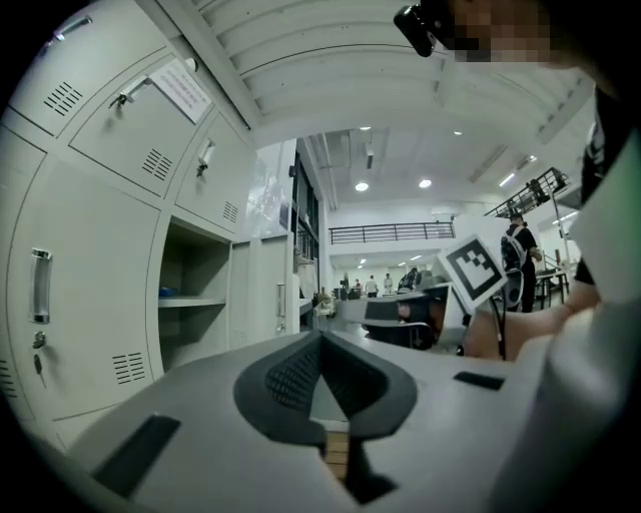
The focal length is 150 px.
distance from the point at (368, 178) to the point at (365, 122)? Answer in meters. Return JSON. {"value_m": 4.80}
Tell me the distance between the camera and the point at (380, 202). Answer in meters. Return JSON. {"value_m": 6.50}
What depth does the camera see the point at (441, 245) at? Answer in meters. Return JSON. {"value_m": 5.45}
how far away is the point at (437, 229) from the camera in this shot
Answer in meters. Return JSON. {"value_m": 5.63}
